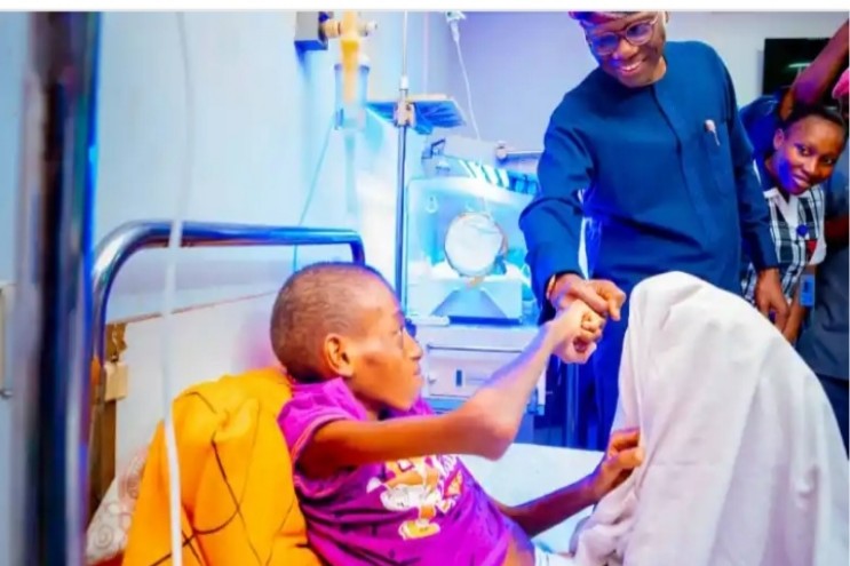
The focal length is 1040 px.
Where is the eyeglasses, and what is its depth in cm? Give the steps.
Location: (628, 34)
Endpoints: (590, 48), (657, 21)
Apparent span = √((657 − 590)² + (48 − 21)²) = 72 px
True span ≈ 14.0 cm
Distance = focal length × true span ÷ apparent span = 1040 × 14.0 ÷ 72 = 202.2 cm
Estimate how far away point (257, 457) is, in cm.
159.3
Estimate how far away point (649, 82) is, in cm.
218.2
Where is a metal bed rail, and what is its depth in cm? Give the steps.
Location: (158, 239)
Endpoints: (87, 513), (240, 225)
Apparent span = √((240 − 87)² + (513 − 225)²) = 326 px
True span ≈ 49.6 cm
Distance = focal length × true span ÷ apparent span = 1040 × 49.6 ÷ 326 = 158.2 cm
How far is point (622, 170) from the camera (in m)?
2.184
